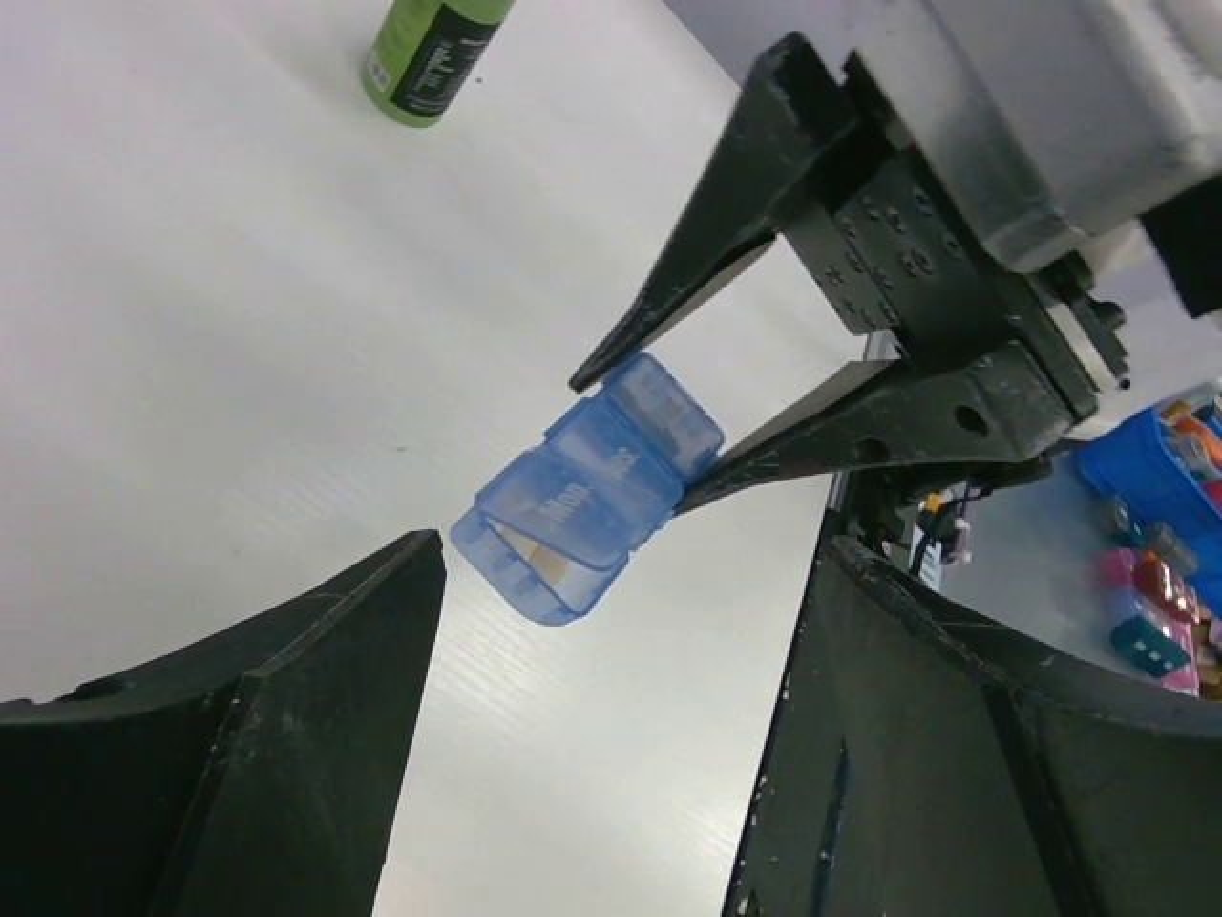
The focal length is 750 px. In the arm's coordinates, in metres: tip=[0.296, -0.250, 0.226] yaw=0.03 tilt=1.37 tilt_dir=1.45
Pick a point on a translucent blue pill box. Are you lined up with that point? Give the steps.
Translucent blue pill box: pixel (548, 533)
Where the gripper would land if it went straight down: (536, 597)
Offset right in the image ≈ 0.000 m
Offset up in the image ≈ 0.015 m
Image right, in the arm's axes = (cos(yaw), sin(yaw)) = (cos(0.03), sin(0.03)) = (1.000, 0.030)
Image up, in the arm's axes = (-sin(yaw), cos(yaw)) = (-0.030, 1.000)
Move = offset right * image right + offset up * image up = 0.000 * (1.000, 0.030) + 0.015 * (-0.030, 1.000) = (0.000, 0.015) m
New position = tip + move = (0.296, -0.250) + (0.000, 0.015) = (0.296, -0.235) m
Distance to move = sqrt(0.000^2 + 0.015^2) = 0.015 m
Lined up (within 0.02 m)? 0.015 < 0.02, so yes
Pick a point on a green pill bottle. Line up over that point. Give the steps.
Green pill bottle: pixel (430, 42)
Where the gripper would land if it went straight down: (536, 597)
Offset right in the image ≈ -0.025 m
Offset up in the image ≈ 0.310 m
Image right, in the arm's axes = (cos(yaw), sin(yaw)) = (cos(0.03), sin(0.03)) = (1.000, 0.030)
Image up, in the arm's axes = (-sin(yaw), cos(yaw)) = (-0.030, 1.000)
Move = offset right * image right + offset up * image up = -0.025 * (1.000, 0.030) + 0.310 * (-0.030, 1.000) = (-0.034, 0.309) m
New position = tip + move = (0.296, -0.250) + (-0.034, 0.309) = (0.262, 0.059) m
Distance to move = sqrt((-0.034)^2 + 0.309^2) = 0.311 m
Lined up before moving (within 0.02 m)? 0.311 >= 0.02, so no
